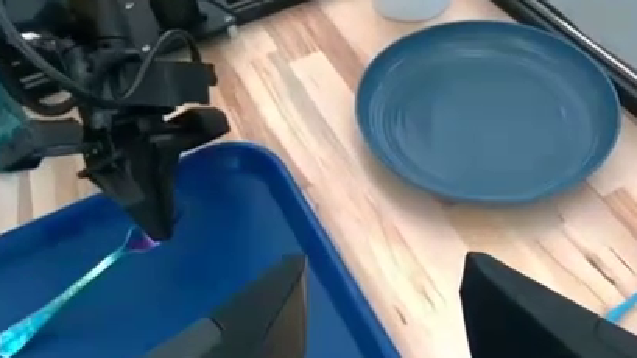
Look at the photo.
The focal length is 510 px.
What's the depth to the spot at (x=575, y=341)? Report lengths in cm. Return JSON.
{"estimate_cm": 6.6}
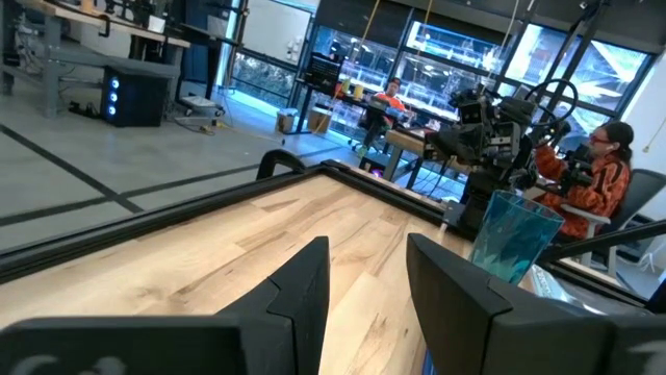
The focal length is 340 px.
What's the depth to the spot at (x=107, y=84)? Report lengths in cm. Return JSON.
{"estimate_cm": 286.7}
